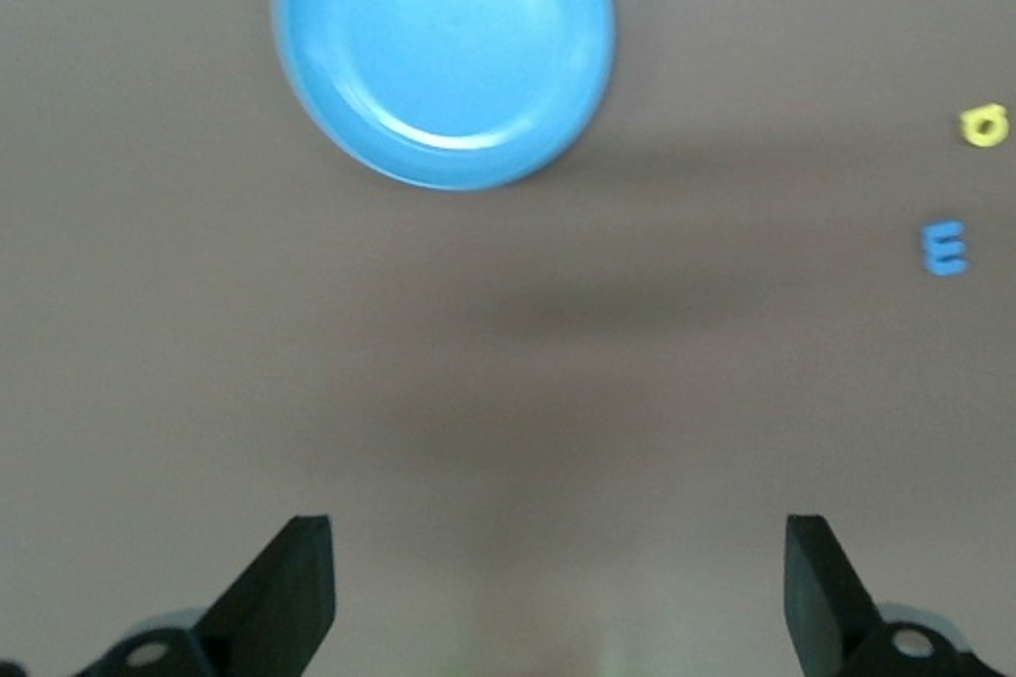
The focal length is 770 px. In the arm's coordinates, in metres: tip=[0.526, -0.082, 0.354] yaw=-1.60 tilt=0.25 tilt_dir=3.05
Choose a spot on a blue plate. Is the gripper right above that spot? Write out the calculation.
Blue plate: at (446, 18)
Going straight down, the gripper lands at: (601, 155)
Offset right in the image ≈ -0.094 m
Offset up in the image ≈ 0.089 m
Image right, in the arm's axes = (cos(yaw), sin(yaw)) = (cos(-1.60), sin(-1.60)) = (-0.029, -1.000)
Image up, in the arm's axes = (-sin(yaw), cos(yaw)) = (1.000, -0.029)
Move = offset right × image right + offset up × image up = -0.094 × (-0.029, -1.000) + 0.089 × (1.000, -0.029) = (0.092, 0.091) m
Goal = tip + move = (0.526, -0.082) + (0.092, 0.091) = (0.618, 0.009) m
Distance to move = √(0.092² + 0.091²) = 0.129 m
Lined up (within 0.02 m)? 0.129 ≥ 0.02, so no
